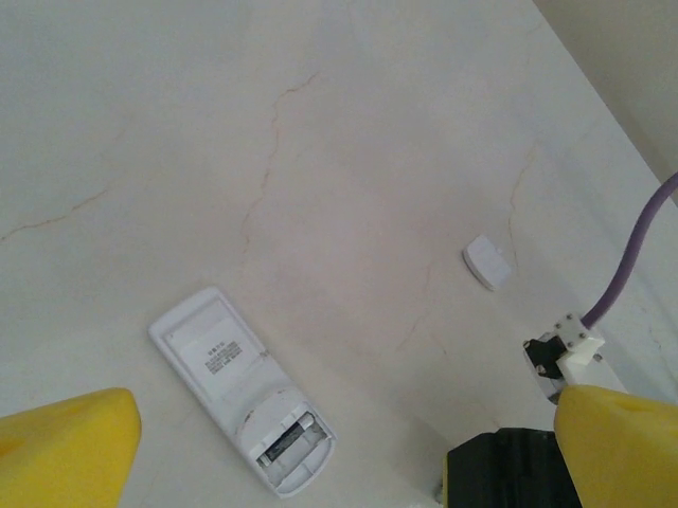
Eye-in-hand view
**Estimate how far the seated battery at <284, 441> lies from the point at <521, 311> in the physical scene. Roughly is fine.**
approx. 26 cm

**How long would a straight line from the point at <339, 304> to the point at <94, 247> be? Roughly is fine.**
approx. 18 cm

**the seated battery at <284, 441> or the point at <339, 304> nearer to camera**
the seated battery at <284, 441>

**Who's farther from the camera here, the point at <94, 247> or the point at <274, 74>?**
the point at <274, 74>

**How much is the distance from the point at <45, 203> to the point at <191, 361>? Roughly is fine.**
approx. 15 cm

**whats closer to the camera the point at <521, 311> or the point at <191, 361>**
the point at <191, 361>

